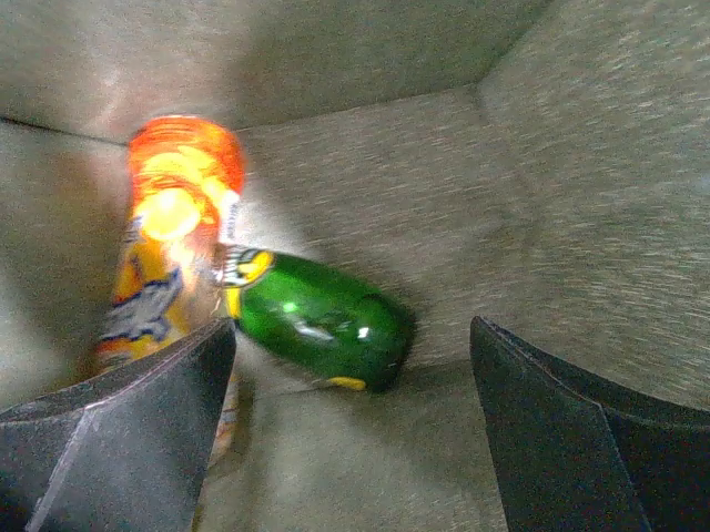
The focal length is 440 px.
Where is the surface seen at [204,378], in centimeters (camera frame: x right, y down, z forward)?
(-4.1, 3.0, 11.9)

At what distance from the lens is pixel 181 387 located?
10.3 centimetres

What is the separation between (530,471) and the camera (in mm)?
97

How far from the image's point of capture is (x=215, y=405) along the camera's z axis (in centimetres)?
12.8

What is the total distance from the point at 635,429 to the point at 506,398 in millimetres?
52

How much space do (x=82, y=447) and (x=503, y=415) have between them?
95 mm

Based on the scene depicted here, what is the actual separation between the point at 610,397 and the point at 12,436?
0.094m

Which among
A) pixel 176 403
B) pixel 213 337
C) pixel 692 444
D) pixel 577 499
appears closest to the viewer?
pixel 692 444

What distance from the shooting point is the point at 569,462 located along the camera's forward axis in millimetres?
79

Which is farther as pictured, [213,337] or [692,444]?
[213,337]

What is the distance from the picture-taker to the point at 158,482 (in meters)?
0.092

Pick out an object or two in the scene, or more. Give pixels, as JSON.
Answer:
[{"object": "bottle", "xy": [166, 244]}]

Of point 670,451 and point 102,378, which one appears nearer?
point 670,451

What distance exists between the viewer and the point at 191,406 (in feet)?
0.359

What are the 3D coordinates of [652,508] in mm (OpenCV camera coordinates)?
(42, 33, 60)

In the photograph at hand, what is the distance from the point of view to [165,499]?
0.095 meters

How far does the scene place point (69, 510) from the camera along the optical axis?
0.219ft

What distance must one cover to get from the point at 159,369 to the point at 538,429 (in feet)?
0.273
